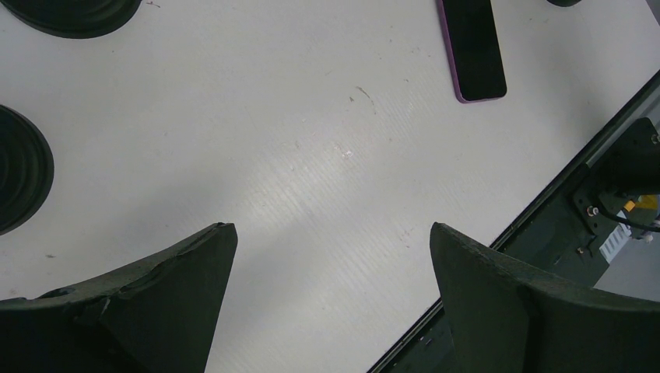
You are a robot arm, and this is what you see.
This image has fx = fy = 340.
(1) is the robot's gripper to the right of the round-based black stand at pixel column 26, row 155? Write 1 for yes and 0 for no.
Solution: 1
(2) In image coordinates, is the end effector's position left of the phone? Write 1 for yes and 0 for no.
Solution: 1
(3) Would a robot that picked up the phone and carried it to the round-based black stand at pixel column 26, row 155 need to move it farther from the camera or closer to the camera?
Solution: closer
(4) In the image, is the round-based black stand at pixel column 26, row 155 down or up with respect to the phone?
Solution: down
